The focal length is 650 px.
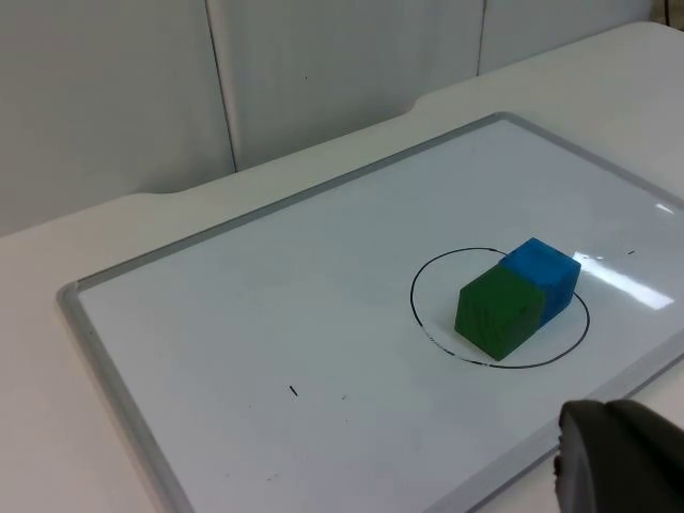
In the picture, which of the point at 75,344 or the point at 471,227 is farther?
the point at 471,227

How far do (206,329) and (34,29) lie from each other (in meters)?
0.310

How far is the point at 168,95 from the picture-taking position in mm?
701

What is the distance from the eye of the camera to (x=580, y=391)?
0.499 m

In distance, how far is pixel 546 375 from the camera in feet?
1.680

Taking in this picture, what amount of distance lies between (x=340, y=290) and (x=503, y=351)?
0.158 metres

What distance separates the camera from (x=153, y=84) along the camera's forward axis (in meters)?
0.685

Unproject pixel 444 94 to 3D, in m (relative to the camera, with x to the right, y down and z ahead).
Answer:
(0.135, -0.241, 0.912)

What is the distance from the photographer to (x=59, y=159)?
2.212ft

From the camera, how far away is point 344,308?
57.8 centimetres

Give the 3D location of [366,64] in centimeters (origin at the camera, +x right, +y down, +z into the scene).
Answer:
(2.5, -25.7, 82.9)

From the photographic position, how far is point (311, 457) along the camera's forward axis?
0.463 m

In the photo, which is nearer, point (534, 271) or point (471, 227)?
point (534, 271)

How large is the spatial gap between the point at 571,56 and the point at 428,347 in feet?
2.156

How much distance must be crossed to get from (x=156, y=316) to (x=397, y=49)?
0.477 metres

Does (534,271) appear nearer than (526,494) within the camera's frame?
No

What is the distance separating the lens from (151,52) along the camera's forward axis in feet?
2.175

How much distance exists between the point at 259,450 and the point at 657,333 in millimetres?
334

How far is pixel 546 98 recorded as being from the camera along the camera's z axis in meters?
0.888

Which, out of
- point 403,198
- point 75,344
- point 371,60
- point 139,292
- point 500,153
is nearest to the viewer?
point 75,344

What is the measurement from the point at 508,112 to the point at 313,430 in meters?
0.537

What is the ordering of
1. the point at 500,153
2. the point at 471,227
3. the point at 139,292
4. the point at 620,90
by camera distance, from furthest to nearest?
the point at 620,90, the point at 500,153, the point at 471,227, the point at 139,292

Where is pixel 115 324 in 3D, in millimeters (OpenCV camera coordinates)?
(-201, 49, 576)
